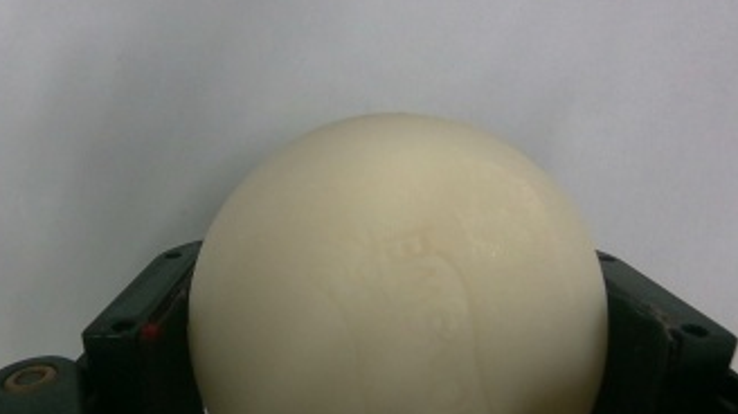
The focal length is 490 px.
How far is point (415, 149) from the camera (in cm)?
7.2
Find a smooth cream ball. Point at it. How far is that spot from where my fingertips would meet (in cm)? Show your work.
Where the fingertips would meet: pixel (379, 291), depth ≈ 11.4 cm
Smooth cream ball: pixel (399, 318), depth ≈ 6.9 cm
Forward = object depth - fingertip depth = 6.9 - 11.4 = -4.5 cm
Right of the fingertips ≈ -0.1 cm
Down from the fingertips ≈ 0.1 cm
Total distance = √(forward² + right² + down²) = √((-4.5)² + (-0.1)² + 0.1²) = 4.5 cm
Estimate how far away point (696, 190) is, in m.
0.132
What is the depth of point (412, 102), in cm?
13.0
